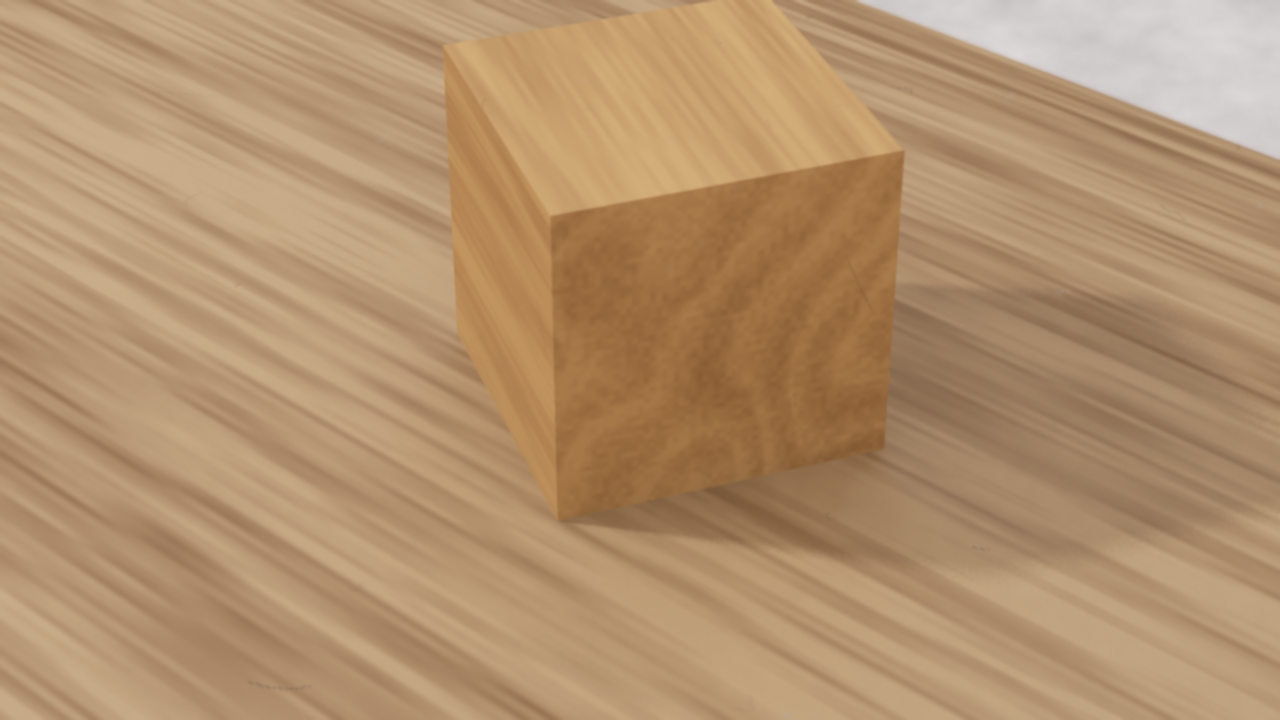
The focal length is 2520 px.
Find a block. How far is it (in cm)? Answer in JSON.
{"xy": [671, 250], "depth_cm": 39.9}
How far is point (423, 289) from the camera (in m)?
0.480
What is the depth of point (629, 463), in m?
0.420
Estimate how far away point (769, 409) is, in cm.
42.4
